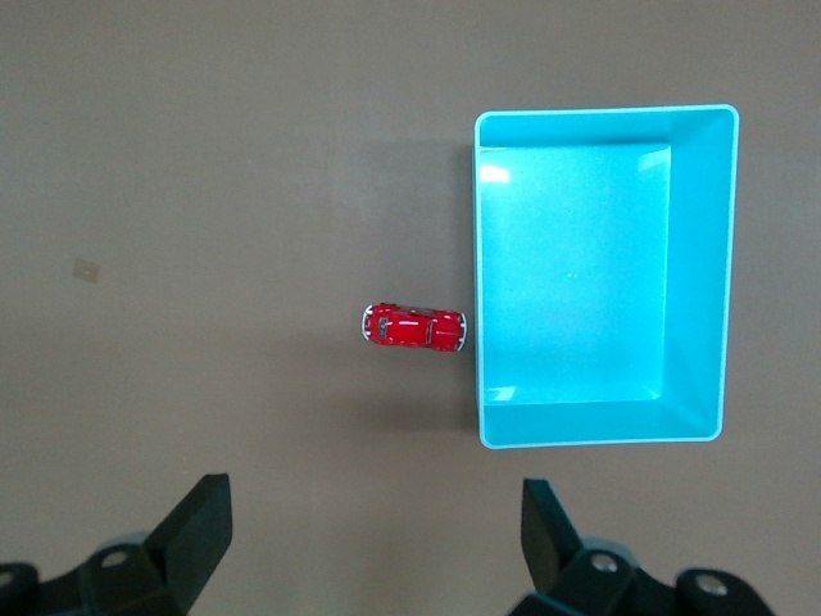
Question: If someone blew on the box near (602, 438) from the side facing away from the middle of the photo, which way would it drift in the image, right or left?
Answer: left

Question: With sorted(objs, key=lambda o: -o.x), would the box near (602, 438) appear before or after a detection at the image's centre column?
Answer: before

